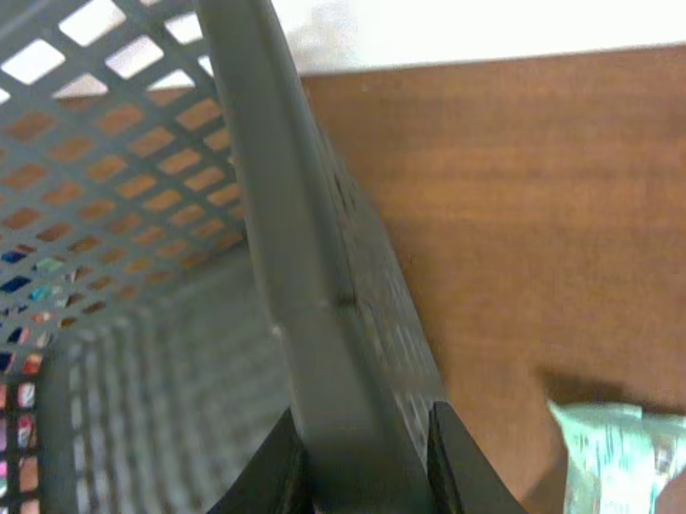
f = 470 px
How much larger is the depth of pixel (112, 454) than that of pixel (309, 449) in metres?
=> ~0.31 m
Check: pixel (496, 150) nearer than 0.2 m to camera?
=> nope
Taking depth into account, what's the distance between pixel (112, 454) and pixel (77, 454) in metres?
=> ~0.03 m
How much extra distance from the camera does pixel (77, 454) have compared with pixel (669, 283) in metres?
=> ~0.10 m
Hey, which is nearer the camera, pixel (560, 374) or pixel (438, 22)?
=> pixel (560, 374)
